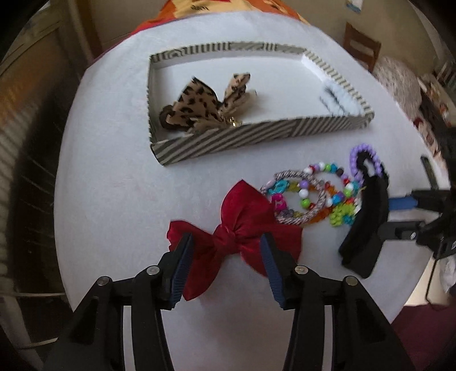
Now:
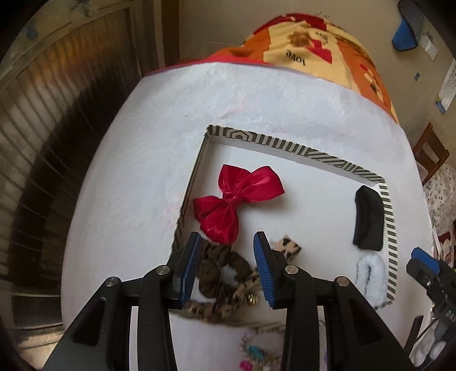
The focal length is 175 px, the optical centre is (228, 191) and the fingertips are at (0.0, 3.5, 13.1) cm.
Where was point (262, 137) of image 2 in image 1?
[191, 48]
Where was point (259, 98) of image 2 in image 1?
[180, 37]
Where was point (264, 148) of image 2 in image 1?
[196, 56]
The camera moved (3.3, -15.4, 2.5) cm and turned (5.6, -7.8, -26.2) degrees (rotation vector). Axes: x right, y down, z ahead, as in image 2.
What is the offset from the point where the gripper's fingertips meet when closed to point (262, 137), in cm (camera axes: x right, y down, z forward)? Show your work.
Match in image 1: (191, 48)
Lens distortion: too large to triangulate
Depth ≈ 22.6 cm
Right of the camera ≈ 4.7 cm
Down from the camera ≈ -7.3 cm
From the fingertips = (right, down, depth) − fingertips = (4.7, -7.3, 22.6) − (0.0, 3.5, 13.1) = (4.7, -10.8, 9.5) cm
Would closing now pinch that exact spot? no
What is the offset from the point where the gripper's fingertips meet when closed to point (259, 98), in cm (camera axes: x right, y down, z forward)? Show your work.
Match in image 1: (180, 37)
Lens distortion: too large to triangulate
Depth ≈ 27.6 cm
Right of the camera ≈ 5.5 cm
Down from the camera ≈ -16.4 cm
From the fingertips = (right, down, depth) − fingertips = (5.5, -16.4, 27.6) − (0.0, 3.5, 13.1) = (5.5, -19.9, 14.5) cm
Would closing now pinch that exact spot? no
